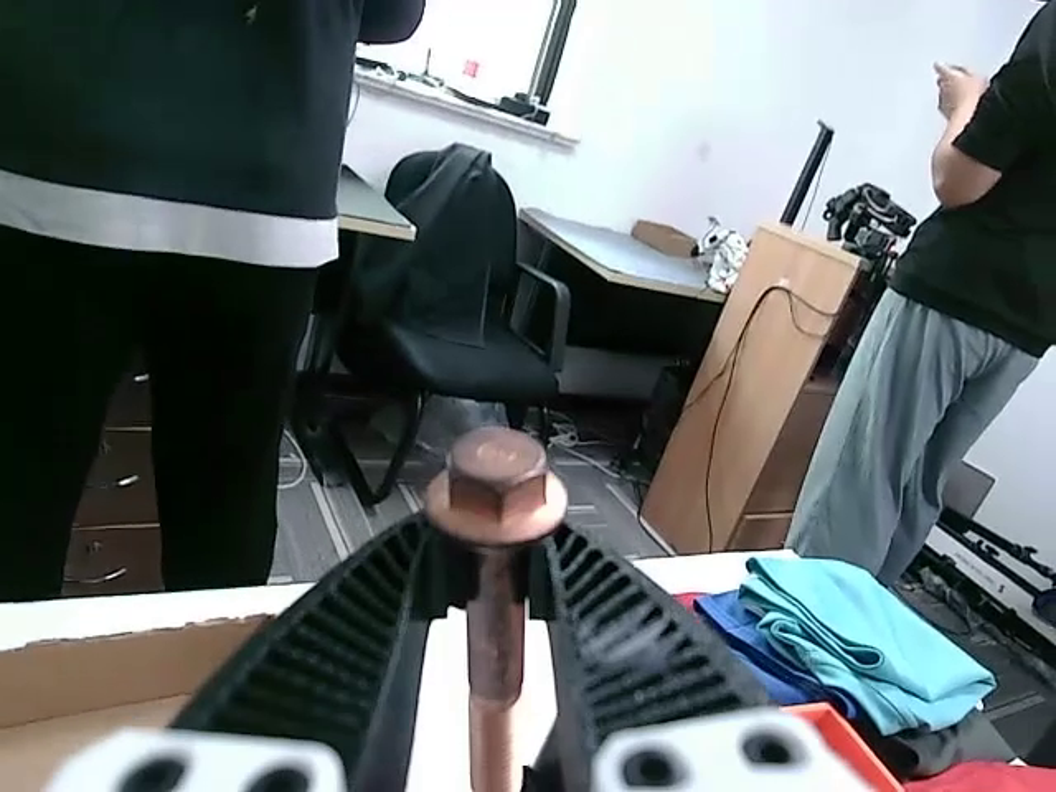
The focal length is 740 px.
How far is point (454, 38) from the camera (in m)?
2.267
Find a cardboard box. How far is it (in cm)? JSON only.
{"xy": [662, 238], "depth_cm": 275.8}
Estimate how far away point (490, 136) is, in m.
2.403
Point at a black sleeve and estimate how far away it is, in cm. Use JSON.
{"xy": [390, 23], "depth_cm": 88.3}
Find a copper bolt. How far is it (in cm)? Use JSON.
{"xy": [497, 499], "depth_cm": 11.7}
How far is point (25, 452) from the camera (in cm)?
89.3
